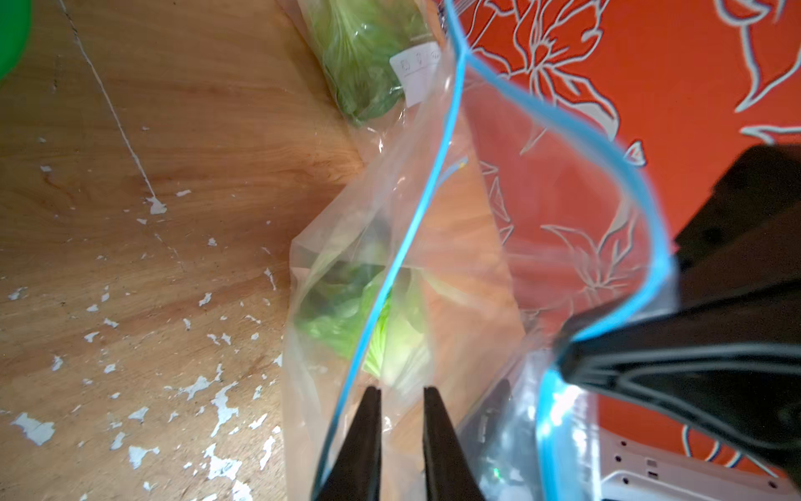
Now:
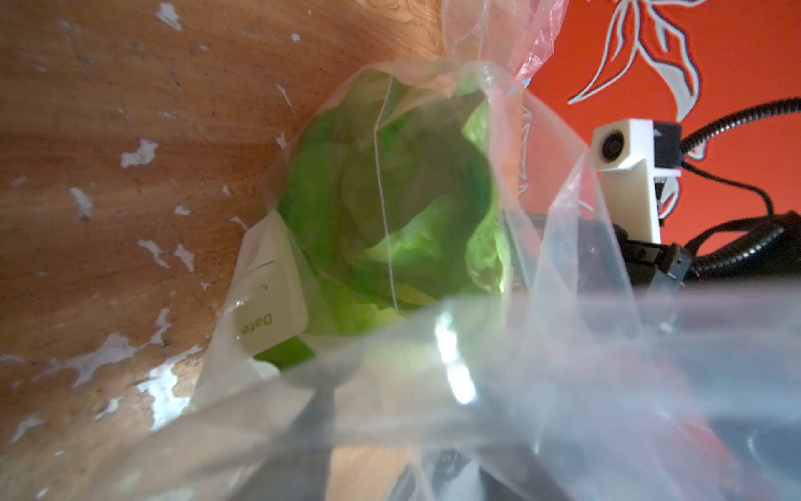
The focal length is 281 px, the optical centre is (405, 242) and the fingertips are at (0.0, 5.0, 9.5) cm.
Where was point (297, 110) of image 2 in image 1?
[274, 254]
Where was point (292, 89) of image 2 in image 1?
[269, 246]
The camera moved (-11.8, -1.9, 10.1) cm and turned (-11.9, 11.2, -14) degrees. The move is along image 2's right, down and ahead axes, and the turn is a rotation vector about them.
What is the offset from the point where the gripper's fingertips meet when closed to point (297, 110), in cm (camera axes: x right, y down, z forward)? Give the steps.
In image 1: (274, 254)
Lens distortion: small
Without the rotation = (274, 254) rotated by (11.9, -11.2, 14) degrees = (204, 149)
Shift in x = 204 − 297 = -93 px
Pixels from centre = 204 − 405 = -201 px
Depth = (focal length × move right − pixels from centre × move ahead) ÷ shift = (281 × (-11.8) − (-201) × 10.1) ÷ (-93) = (-3315.8 − (-2030.1)) ÷ (-93) = -1285.7 ÷ (-93) = 13.8 cm
Right of the camera ≈ -5.4 cm
Down from the camera ≈ -6.1 cm
Offset = (right, down, depth) − fingertips = (-5.4, -6.1, 13.8) − (0.0, 5.0, 9.5) = (-5.4, -11.1, 4.3) cm
Between the fingers? no
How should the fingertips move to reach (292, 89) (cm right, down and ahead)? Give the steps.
In image 1: (269, 246)
Lens distortion: small
Without the rotation = (269, 246) rotated by (11.9, -11.2, 14) degrees = (199, 138)
Shift in x = 199 − 292 = -93 px
Pixels from centre = 199 − 405 = -206 px
Depth = (focal length × move right − pixels from centre × move ahead) ÷ shift = (281 × (-11.8) − (-206) × 10.1) ÷ (-93) = (-3315.8 − (-2080.6)) ÷ (-93) = -1235.2 ÷ (-93) = 13.3 cm
Right of the camera ≈ -5.4 cm
Down from the camera ≈ -6.8 cm
Offset = (right, down, depth) − fingertips = (-5.4, -6.8, 13.3) − (0.0, 5.0, 9.5) = (-5.4, -11.8, 3.8) cm
Between the fingers? no
